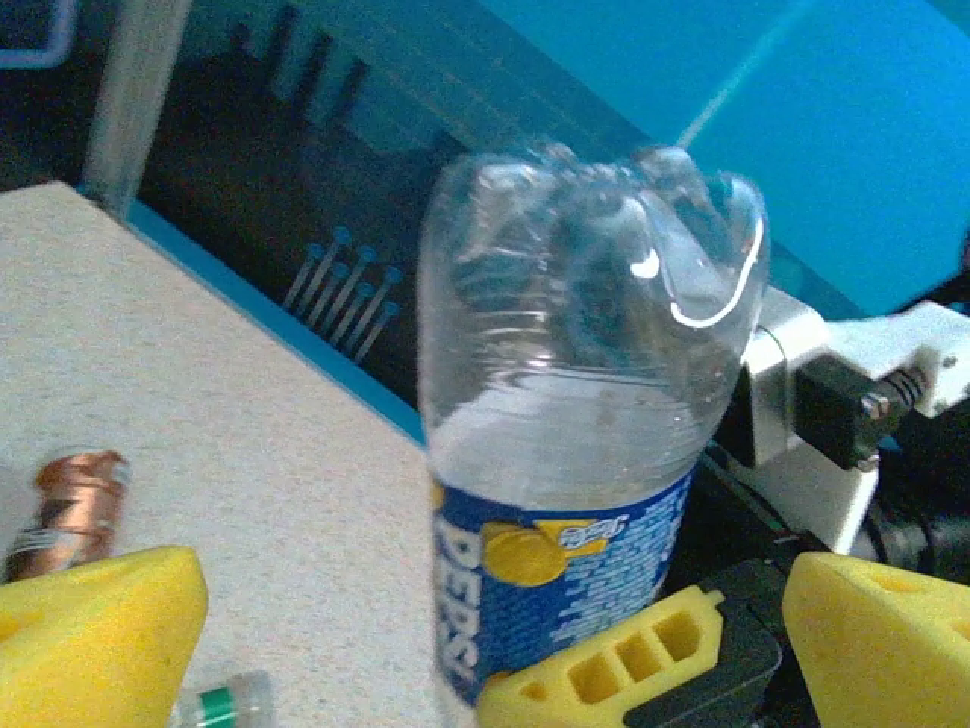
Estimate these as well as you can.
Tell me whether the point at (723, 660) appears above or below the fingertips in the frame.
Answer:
Below
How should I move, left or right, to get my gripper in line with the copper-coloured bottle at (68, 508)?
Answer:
Left
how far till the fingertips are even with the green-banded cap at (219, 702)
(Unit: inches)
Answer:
6.2 inches
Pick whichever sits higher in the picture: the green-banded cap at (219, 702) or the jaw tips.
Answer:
The jaw tips
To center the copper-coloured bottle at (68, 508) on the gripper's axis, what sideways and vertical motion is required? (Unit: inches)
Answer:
Left by 10.9 inches / down by 7.3 inches
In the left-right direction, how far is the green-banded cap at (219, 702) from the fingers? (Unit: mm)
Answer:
Left by 171 millimeters
